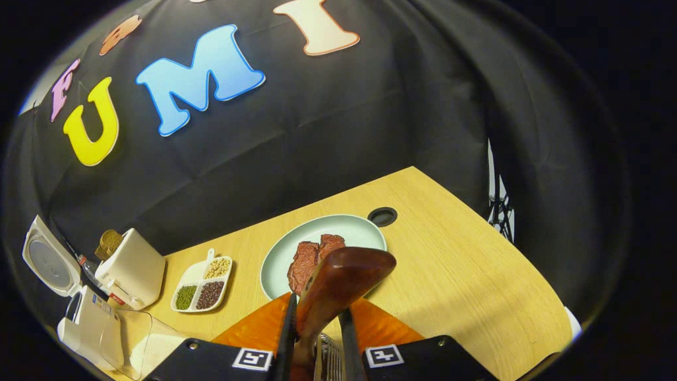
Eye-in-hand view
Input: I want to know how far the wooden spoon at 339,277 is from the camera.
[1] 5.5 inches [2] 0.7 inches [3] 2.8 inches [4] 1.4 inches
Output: [3]
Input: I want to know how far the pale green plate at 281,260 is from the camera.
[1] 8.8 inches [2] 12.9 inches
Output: [2]
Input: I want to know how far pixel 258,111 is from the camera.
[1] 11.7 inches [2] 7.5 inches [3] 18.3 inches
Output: [3]
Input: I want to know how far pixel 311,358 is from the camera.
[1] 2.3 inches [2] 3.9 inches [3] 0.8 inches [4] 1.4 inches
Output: [2]
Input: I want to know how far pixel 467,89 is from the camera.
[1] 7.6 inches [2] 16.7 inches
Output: [2]
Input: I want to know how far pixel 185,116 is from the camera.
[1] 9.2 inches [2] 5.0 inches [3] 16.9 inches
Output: [3]
